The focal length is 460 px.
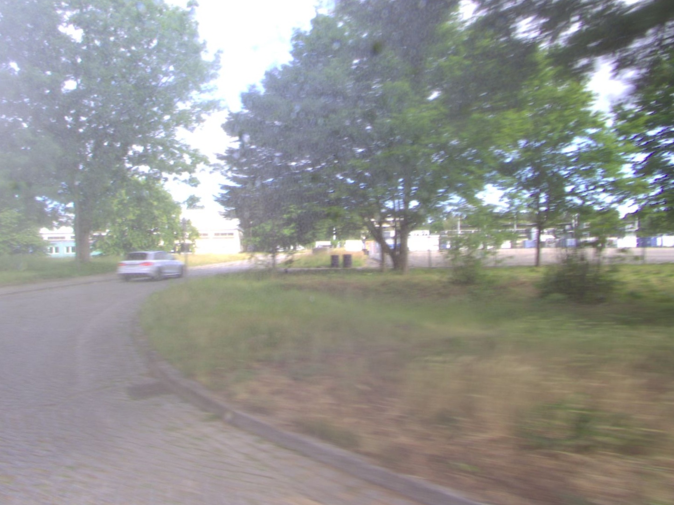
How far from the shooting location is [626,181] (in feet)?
60.3

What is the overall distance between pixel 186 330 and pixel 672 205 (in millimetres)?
20942

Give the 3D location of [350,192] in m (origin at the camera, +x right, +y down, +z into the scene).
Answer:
(0.48, -2.37, 19.06)

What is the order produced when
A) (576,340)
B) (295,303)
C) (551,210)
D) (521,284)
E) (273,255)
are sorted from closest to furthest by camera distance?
(576,340) → (295,303) → (521,284) → (273,255) → (551,210)

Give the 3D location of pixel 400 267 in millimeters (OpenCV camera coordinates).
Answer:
(2840, 655, 21318)

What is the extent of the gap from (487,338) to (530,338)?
758 millimetres

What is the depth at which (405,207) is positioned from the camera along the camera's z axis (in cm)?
1777

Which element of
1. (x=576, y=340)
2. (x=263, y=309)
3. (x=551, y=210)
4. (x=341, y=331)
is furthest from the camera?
(x=551, y=210)

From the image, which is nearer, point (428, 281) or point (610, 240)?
point (610, 240)

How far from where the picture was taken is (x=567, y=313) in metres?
7.98

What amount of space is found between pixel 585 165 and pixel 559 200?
1752 mm

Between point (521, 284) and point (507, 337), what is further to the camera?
point (521, 284)

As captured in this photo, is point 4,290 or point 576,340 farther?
point 4,290

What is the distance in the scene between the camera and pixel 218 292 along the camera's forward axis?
11839 millimetres

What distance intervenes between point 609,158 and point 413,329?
53.6ft

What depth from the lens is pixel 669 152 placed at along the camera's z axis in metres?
22.9

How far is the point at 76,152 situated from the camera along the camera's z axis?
22.7 metres

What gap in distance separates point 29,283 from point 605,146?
24.8 meters

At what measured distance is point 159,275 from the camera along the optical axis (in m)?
21.0

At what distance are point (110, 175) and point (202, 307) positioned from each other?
2065 centimetres

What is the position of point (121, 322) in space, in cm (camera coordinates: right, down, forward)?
(-481, 149, 978)

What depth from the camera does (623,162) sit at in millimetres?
21379

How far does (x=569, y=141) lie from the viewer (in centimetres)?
2082
